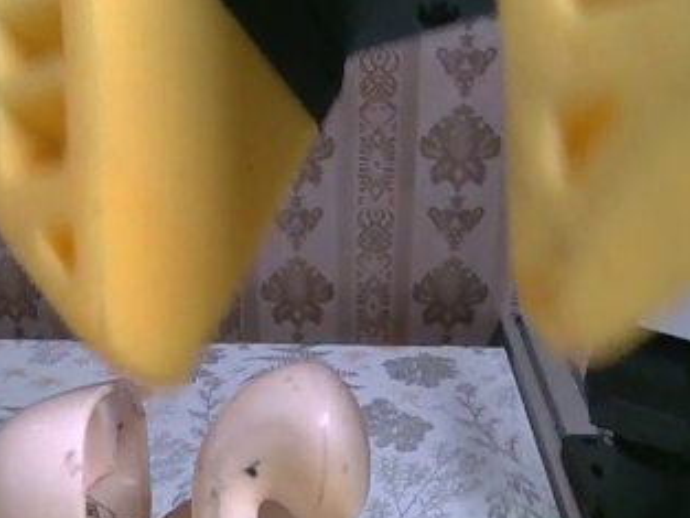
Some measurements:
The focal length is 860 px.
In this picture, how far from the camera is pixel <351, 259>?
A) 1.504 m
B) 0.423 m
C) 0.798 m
C) 0.798 m

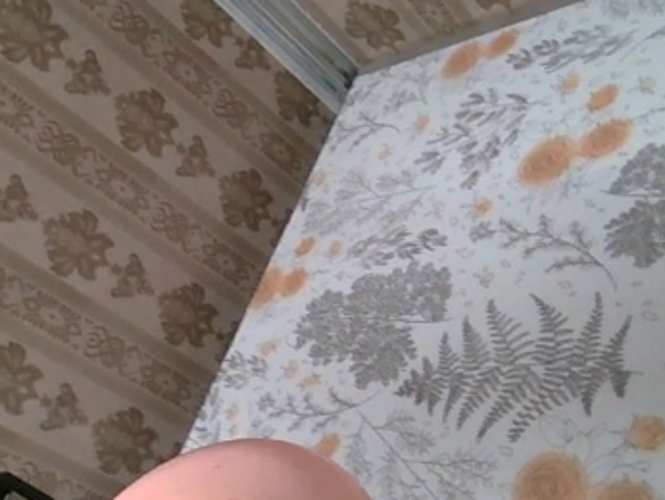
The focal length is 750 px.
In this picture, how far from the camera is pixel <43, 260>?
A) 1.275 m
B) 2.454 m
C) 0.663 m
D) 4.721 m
C) 0.663 m

